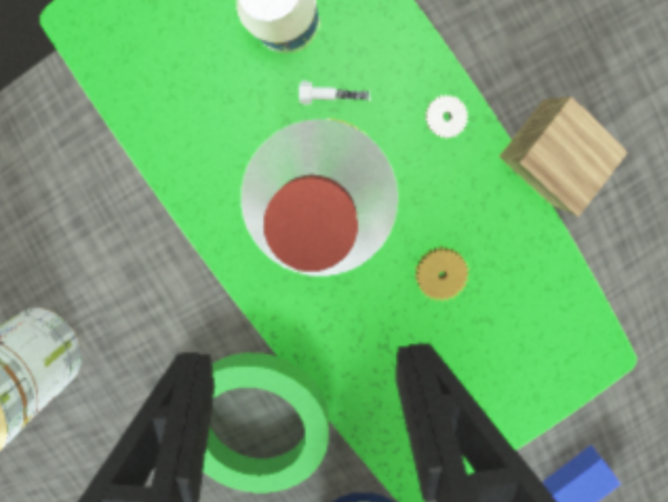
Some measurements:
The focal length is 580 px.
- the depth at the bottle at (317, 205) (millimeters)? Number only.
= 178
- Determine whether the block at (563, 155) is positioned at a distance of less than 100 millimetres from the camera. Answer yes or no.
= No
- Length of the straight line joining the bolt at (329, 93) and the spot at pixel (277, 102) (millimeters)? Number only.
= 37
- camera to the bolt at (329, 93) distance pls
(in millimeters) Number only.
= 353
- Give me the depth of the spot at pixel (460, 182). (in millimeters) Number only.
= 375
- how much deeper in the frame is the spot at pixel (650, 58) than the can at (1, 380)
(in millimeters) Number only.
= 49
